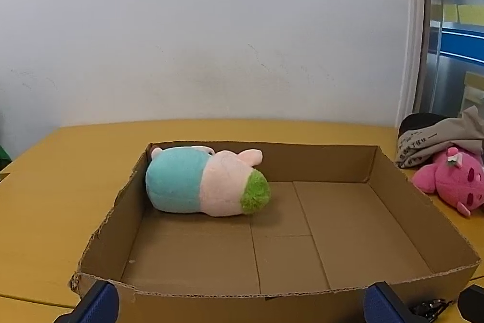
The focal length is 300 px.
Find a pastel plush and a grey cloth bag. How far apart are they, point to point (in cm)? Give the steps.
Pastel plush: at (196, 178), depth ≈ 41.0 cm
Grey cloth bag: at (468, 130), depth ≈ 53.5 cm
Gap in the image plane ≈ 61.5 cm
Depth gap = 53.5 - 41.0 = 12.5 cm
Straight-line distance = √(gap in the image plane² + depth gap²) = √(61.5² + 12.5²) = 62.8 cm
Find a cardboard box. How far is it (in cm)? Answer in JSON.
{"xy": [343, 224], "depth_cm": 45.1}
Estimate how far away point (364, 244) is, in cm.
40.6
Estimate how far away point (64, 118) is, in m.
0.918
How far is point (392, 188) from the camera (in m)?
0.479
